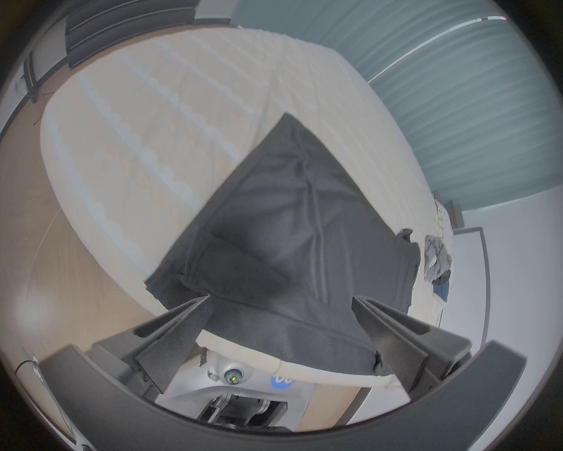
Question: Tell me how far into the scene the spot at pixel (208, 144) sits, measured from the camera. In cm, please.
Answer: 15.4

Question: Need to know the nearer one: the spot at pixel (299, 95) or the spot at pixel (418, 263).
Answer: spot at pixel (299, 95)

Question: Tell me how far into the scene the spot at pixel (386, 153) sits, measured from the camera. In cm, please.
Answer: 44.5

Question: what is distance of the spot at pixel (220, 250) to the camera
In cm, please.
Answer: 13.9

